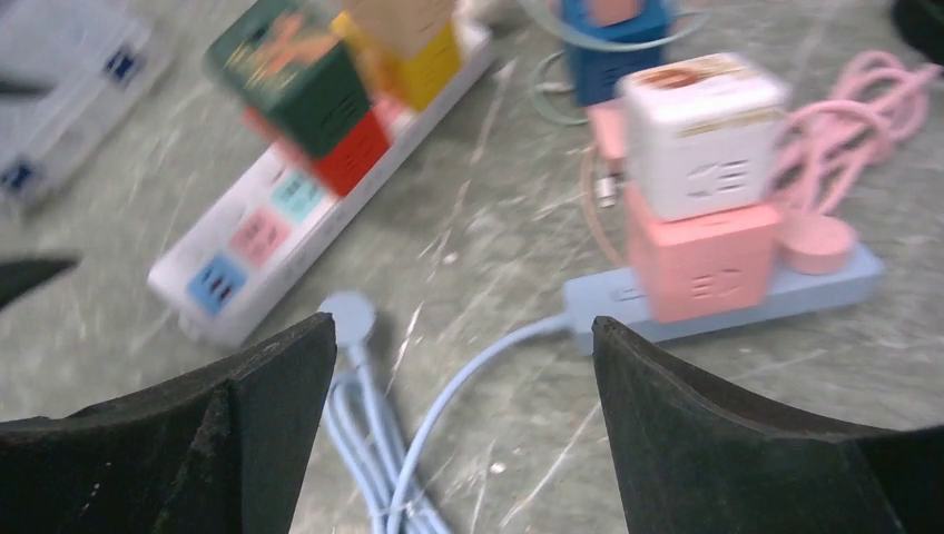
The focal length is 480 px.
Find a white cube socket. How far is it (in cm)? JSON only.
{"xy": [702, 102], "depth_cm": 20.1}
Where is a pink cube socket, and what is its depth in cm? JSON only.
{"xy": [702, 256], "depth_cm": 23.4}
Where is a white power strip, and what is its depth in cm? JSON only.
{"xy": [224, 275], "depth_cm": 33.0}
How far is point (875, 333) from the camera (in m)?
0.297
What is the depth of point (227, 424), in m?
0.087
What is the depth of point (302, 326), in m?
0.130
